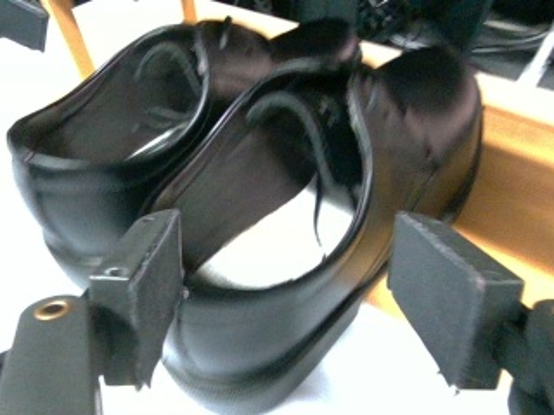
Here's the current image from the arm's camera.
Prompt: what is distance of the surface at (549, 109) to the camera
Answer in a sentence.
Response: Seen from the camera, the surface at (549, 109) lies at a depth of 12.3 inches.

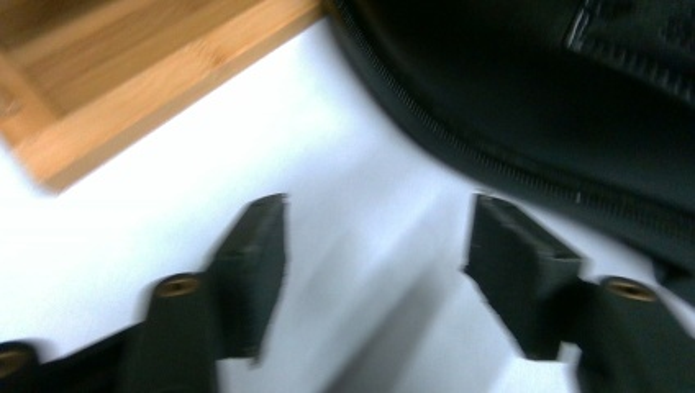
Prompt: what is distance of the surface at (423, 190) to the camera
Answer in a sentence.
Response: Seen from the camera, the surface at (423, 190) lies at a depth of 5.7 inches.

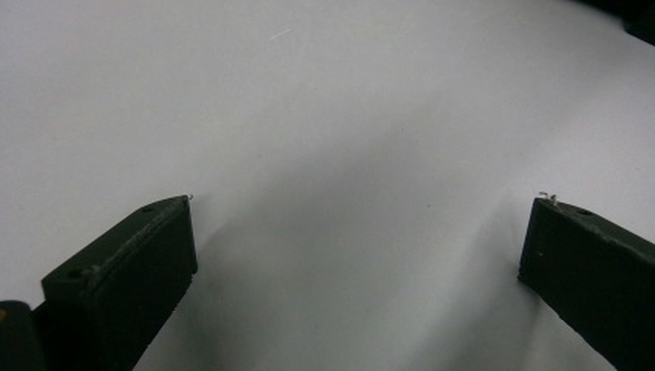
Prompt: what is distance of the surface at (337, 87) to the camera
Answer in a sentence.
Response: Seen from the camera, the surface at (337, 87) lies at a depth of 5.8 inches.

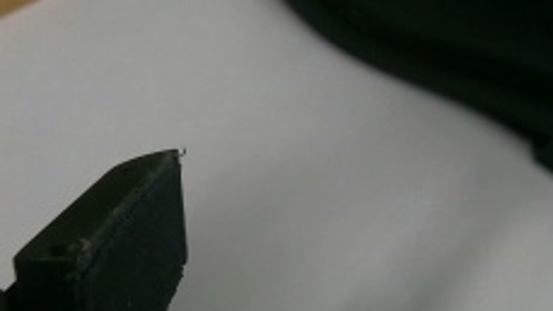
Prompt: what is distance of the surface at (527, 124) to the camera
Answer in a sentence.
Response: Seen from the camera, the surface at (527, 124) lies at a depth of 7.1 inches.

